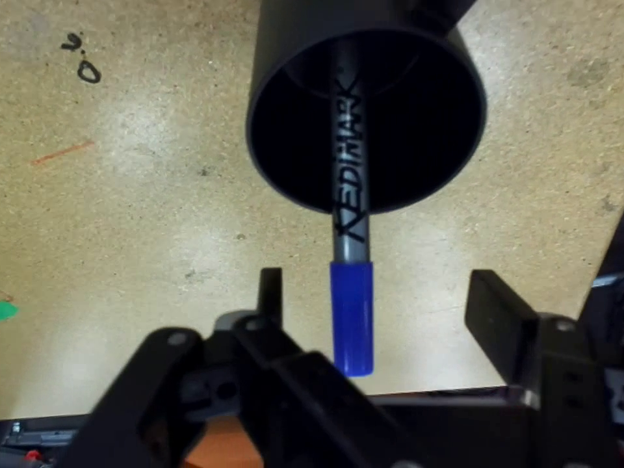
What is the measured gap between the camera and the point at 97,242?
14.65 inches

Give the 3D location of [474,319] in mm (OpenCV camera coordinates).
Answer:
(56, 29, 166)

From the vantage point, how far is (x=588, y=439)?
7.8cm

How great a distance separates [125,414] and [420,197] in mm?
130

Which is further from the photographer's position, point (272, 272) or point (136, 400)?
point (272, 272)

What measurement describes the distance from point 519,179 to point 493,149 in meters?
0.035

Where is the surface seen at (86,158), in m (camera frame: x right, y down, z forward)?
(-0.147, -0.049, 0.305)

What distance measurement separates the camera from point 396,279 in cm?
40.8

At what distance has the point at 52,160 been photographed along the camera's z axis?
1.002 ft

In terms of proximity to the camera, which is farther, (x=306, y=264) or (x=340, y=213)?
(x=306, y=264)

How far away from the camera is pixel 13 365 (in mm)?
546

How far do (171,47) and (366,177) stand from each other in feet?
0.467

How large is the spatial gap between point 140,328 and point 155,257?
0.127m

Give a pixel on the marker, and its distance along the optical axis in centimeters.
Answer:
[353, 318], 17.3 centimeters

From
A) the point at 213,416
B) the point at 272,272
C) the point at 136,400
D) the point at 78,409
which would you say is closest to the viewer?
the point at 136,400

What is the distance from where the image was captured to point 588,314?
174.2 cm

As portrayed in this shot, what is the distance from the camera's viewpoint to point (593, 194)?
32.7cm

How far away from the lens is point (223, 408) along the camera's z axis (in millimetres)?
117
